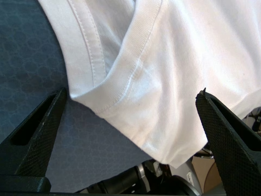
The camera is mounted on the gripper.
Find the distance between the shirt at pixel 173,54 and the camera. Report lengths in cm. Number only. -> 12.9
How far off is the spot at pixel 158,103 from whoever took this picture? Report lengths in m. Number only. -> 0.134
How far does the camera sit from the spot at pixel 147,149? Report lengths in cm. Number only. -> 14.7
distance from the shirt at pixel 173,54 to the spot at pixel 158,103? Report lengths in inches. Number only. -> 1.5
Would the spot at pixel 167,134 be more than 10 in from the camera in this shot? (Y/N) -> N
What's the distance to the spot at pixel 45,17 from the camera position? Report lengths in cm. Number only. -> 10.1
